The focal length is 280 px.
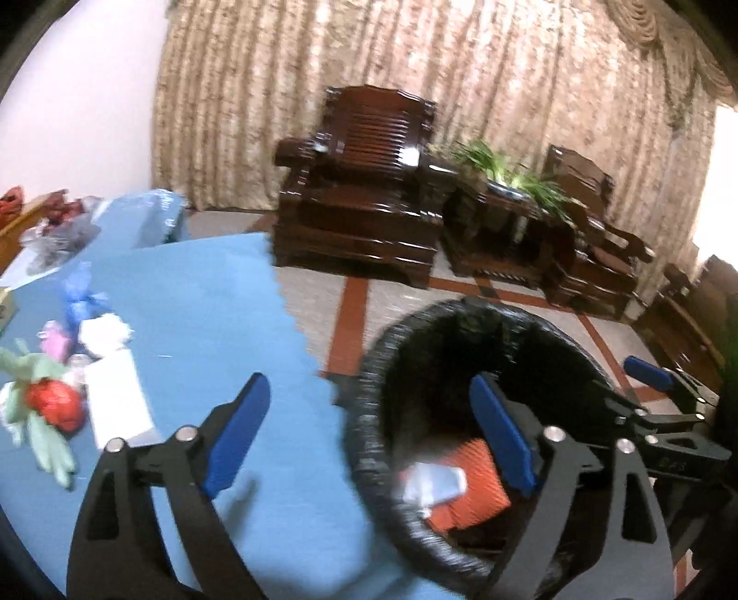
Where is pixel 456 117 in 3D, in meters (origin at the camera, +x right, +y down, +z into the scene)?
(0.573, -1.243, 1.540)

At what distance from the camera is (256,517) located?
14.1 centimetres

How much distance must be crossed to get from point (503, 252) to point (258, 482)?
1.841 m

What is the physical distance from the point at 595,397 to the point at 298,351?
1.235 feet

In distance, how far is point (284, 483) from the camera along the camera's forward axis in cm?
16.9

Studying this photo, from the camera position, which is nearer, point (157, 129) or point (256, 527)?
point (256, 527)

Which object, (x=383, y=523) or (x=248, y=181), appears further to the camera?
(x=248, y=181)

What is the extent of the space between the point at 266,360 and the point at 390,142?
66.20 inches

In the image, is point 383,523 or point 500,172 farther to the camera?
point 500,172

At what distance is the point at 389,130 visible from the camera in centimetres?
153.0

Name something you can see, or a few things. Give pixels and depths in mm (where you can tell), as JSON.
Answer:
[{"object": "white carton", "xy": [118, 397]}, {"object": "blue-covered table", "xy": [208, 296], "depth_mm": 326}, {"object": "red ball", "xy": [56, 404]}]

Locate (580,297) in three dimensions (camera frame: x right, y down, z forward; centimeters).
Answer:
(133.0, -3.6, 145.2)

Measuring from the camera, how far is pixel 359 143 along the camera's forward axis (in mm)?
1561

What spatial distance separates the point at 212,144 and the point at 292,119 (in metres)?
0.666

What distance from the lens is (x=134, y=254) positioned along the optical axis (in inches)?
14.11

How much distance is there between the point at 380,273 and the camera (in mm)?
1454

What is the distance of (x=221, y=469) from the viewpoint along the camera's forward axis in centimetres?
6.5

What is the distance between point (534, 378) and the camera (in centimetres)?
35.0
